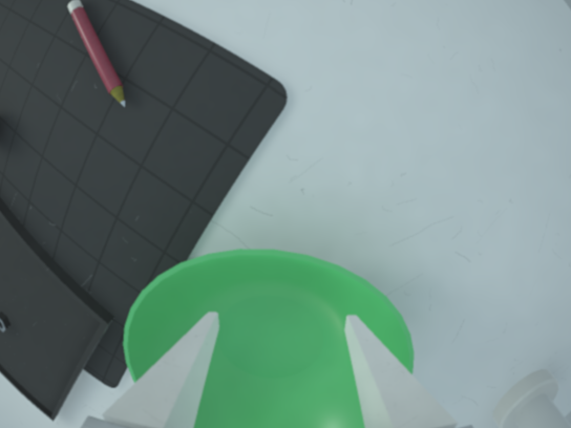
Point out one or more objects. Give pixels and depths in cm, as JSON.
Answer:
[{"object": "bowl", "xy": [268, 344], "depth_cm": 21.4}, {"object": "pen", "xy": [97, 50], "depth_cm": 15.8}, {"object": "tray", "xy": [15, 292], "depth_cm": 21.8}, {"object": "nut", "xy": [2, 321], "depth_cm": 21.9}]

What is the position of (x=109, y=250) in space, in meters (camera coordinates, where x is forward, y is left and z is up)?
(0.204, 0.133, -0.027)

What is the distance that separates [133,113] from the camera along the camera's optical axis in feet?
0.59

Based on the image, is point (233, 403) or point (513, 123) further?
point (233, 403)

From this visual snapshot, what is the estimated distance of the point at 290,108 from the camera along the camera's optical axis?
0.586 feet

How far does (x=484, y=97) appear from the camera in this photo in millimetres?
171

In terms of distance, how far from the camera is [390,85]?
17.3cm

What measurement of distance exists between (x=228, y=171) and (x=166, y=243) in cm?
6.8

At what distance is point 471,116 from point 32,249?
355 mm

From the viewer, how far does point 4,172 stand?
19.1 centimetres

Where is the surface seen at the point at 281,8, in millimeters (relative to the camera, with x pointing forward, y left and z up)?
(162, 2, 129)

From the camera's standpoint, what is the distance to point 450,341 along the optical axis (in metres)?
0.22

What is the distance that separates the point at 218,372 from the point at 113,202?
154mm

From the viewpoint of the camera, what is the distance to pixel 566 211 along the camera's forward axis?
188 mm

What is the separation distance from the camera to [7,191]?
19.5 cm

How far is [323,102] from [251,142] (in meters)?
0.05
